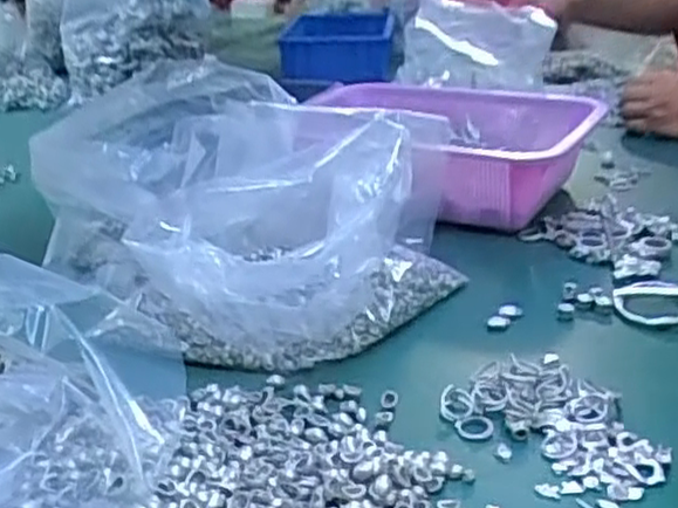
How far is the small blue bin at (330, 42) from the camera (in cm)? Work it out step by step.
Endpoints: (279, 48), (394, 44)
Actual span ≈ 17.2 cm
Apparent span = √((394 − 279)² + (48 − 44)²) = 115 px
Focal length ≈ 810 px
Depth = focal length × actual span / apparent span = 810 × 17.2 / 115 = 121.1 cm
